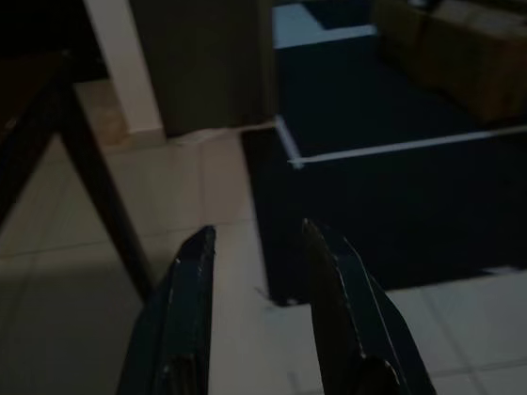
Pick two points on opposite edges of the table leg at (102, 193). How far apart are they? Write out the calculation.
Real size ≈ 4.8 cm
Edges: (92, 199), (116, 188)
Apparent size = √((116 − 92)² + (199 − 188)²) = 26 px
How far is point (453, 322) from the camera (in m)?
0.886
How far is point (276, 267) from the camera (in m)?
1.064
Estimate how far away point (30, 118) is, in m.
0.486
